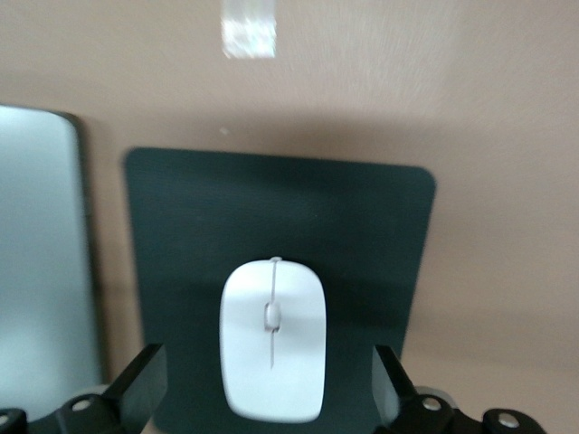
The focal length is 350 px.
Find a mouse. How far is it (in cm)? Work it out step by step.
Pixel: (272, 314)
Edges: (220, 339), (325, 339)
Span in pixels = 325 - 220 = 105 px
Real span: about 6.2 cm
Depth = focal length * real span / span in pixels = 350 * 6.2 / 105 = 20.7 cm
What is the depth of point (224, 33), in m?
0.161
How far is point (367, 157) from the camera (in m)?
0.176
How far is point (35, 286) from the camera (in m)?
0.205
